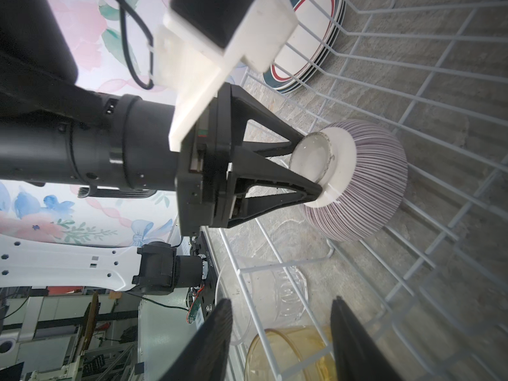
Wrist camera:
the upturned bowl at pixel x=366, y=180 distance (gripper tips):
11.1 centimetres
